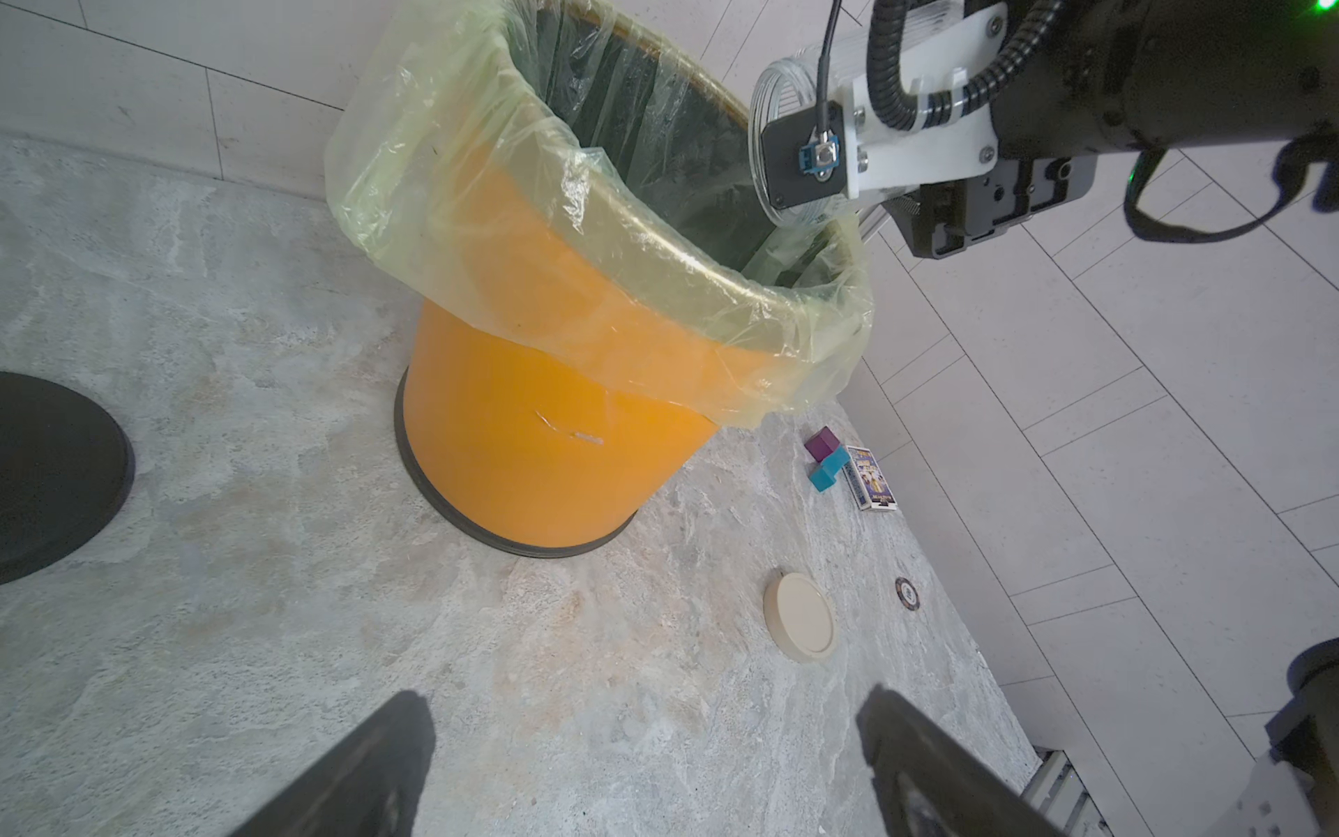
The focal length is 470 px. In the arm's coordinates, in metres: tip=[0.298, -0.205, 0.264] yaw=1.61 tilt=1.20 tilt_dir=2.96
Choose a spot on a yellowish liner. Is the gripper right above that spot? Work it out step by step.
Yellowish liner: at (507, 180)
Spot straight below the gripper: (429, 791)
Offset right in the picture ≈ -0.059 m (measured parallel to the ground, though from here the point appears right of the landing spot)
Offset up in the picture ≈ 0.159 m
Picture right, in the arm's axes = (cos(yaw), sin(yaw)) = (cos(1.61), sin(1.61)) = (-0.039, 0.999)
Picture up, in the arm's axes = (-sin(yaw), cos(yaw)) = (-0.999, -0.039)
Move = offset right × picture right + offset up × picture up = -0.059 × (-0.039, 0.999) + 0.159 × (-0.999, -0.039) = (-0.157, -0.065) m
Target = tip + move = (0.298, -0.205) + (-0.157, -0.065) = (0.141, -0.270) m
Distance to move = √((-0.157)² + (-0.065)²) = 0.170 m
Lined up (within 0.02 m)? 0.170 ≥ 0.02, so no
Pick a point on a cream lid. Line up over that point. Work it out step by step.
Cream lid: at (801, 615)
Spot straight below the gripper: (429, 791)
Offset right in the picture ≈ 0.304 m
Offset up in the picture ≈ 0.138 m
Picture right, in the arm's axes = (cos(yaw), sin(yaw)) = (cos(1.61), sin(1.61)) = (-0.039, 0.999)
Picture up, in the arm's axes = (-sin(yaw), cos(yaw)) = (-0.999, -0.039)
Move = offset right × picture right + offset up × picture up = 0.304 × (-0.039, 0.999) + 0.138 × (-0.999, -0.039) = (-0.150, 0.298) m
Target = tip + move = (0.298, -0.205) + (-0.150, 0.298) = (0.148, 0.093) m
Distance to move = √((-0.150)² + 0.298²) = 0.334 m
Lined up before moving (within 0.02 m)? 0.334 ≥ 0.02, so no
